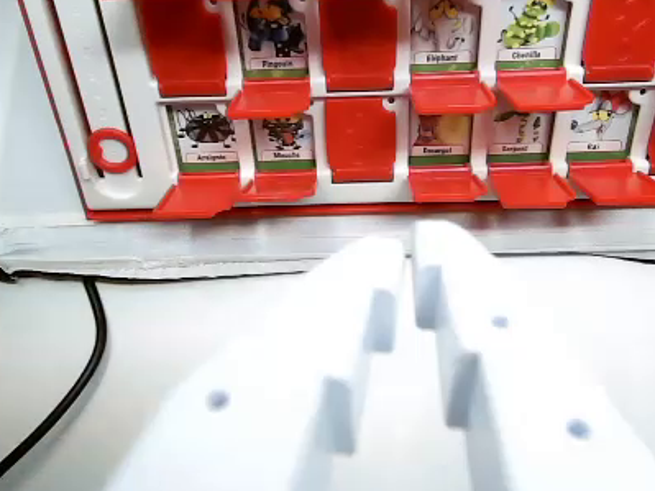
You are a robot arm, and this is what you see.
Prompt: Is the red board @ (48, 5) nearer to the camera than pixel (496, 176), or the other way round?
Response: the red board @ (48, 5)

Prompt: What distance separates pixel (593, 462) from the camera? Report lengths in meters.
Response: 0.057 meters

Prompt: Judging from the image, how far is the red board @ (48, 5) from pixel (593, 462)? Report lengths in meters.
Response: 0.214 meters

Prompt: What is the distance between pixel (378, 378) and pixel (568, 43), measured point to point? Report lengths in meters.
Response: 0.157 meters

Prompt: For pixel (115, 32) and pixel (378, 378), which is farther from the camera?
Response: pixel (378, 378)

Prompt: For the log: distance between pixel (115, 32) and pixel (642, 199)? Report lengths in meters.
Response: 0.206 meters

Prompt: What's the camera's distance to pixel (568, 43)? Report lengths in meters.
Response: 0.198 meters

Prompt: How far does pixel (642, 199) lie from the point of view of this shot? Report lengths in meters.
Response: 0.214 meters

